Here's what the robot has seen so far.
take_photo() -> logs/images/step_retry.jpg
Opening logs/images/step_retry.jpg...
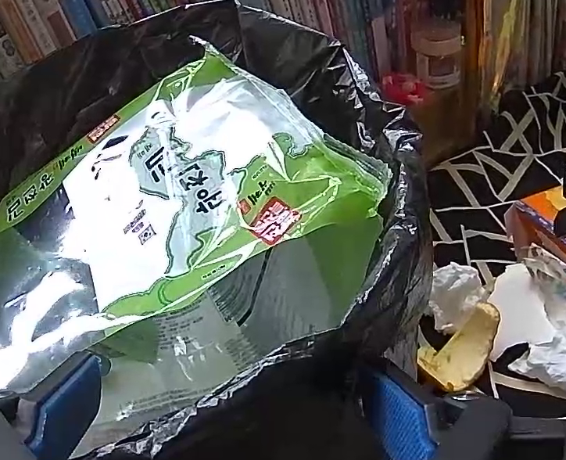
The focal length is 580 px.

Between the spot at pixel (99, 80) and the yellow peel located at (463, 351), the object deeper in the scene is the yellow peel located at (463, 351).
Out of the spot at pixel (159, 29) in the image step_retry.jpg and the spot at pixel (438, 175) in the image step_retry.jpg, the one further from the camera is the spot at pixel (438, 175) in the image step_retry.jpg.
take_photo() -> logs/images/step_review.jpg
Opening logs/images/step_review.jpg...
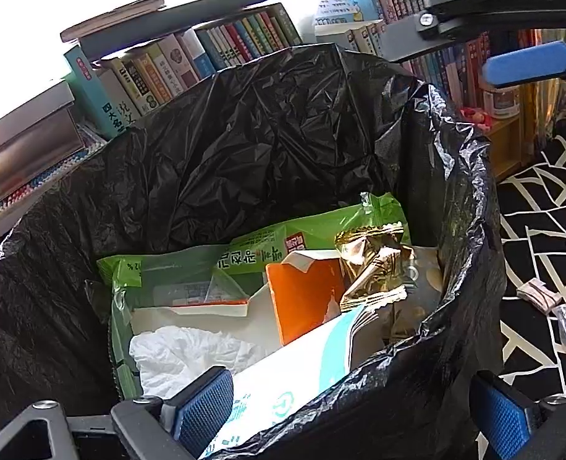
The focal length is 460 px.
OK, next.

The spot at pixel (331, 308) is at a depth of 24.9 centimetres.
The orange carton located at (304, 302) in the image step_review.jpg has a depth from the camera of 24.9 centimetres.
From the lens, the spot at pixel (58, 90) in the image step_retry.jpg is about 31.6 centimetres away.
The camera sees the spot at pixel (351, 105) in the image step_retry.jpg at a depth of 27.0 centimetres.
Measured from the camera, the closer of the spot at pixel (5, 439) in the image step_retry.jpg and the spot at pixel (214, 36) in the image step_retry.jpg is the spot at pixel (5, 439) in the image step_retry.jpg.
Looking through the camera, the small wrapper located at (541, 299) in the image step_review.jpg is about 38.6 centimetres away.
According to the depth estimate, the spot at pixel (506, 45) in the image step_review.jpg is 54.2 centimetres from the camera.
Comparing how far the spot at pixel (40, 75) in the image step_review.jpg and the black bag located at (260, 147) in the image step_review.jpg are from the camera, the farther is the spot at pixel (40, 75) in the image step_review.jpg.
